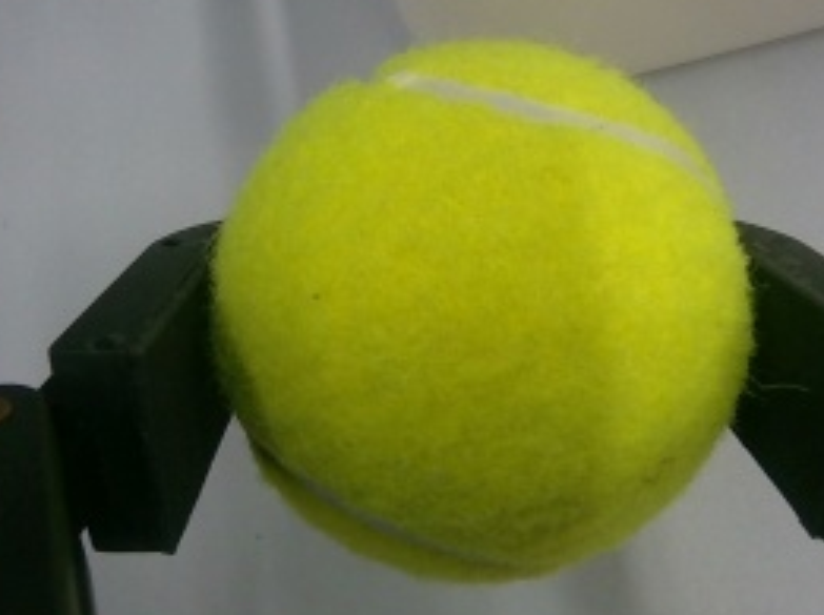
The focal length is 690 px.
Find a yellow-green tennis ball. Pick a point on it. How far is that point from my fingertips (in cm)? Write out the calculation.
Where the fingertips would meet: pixel (473, 320), depth ≈ 11.2 cm
Yellow-green tennis ball: pixel (481, 291), depth ≈ 6.8 cm
Ahead = object depth − fingertip depth = 6.8 − 11.2 = -4.4 cm
Right of the fingertips ≈ -0.3 cm
Down from the fingertips ≈ -0.5 cm
Total distance = √(ahead² + right² + down²) = √((-4.4)² + (-0.3)² + (-0.5)²) = 4.4 cm
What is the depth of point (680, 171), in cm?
7.6
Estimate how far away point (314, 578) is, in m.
0.154
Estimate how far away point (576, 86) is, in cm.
7.7
